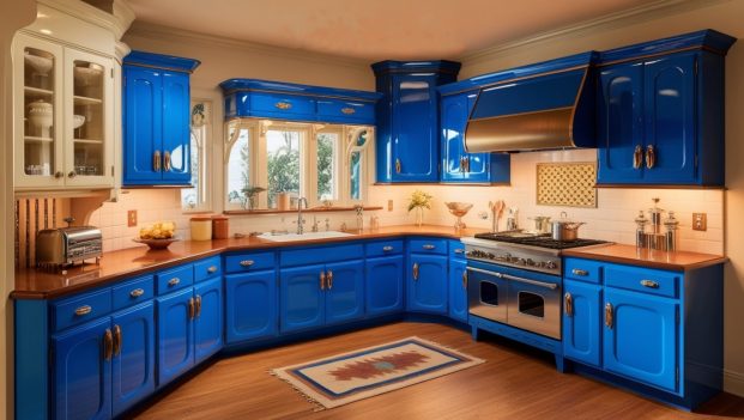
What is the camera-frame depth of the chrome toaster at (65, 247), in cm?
300.2
